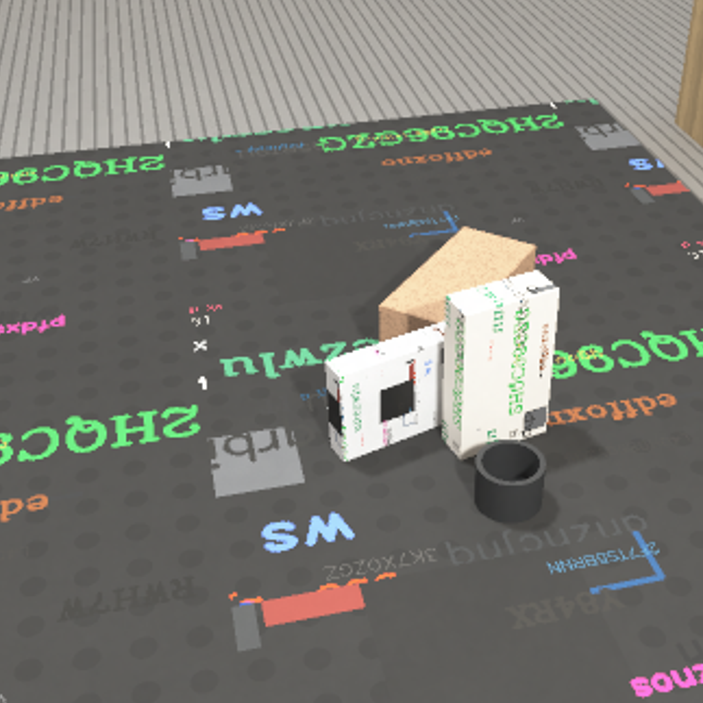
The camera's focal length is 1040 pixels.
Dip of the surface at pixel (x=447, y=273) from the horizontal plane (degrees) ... 0 deg
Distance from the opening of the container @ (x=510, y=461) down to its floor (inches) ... 0.8 inches
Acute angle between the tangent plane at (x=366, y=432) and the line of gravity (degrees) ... 0 deg
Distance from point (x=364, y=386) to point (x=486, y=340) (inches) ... 2.7 inches
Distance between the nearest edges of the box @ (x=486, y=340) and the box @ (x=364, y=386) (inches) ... 0.4 inches
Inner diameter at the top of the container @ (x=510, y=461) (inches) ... 1.2 inches
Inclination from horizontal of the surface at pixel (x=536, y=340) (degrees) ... 90 deg
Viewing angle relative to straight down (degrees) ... 55 deg
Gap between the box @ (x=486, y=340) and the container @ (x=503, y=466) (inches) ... 0.8 inches
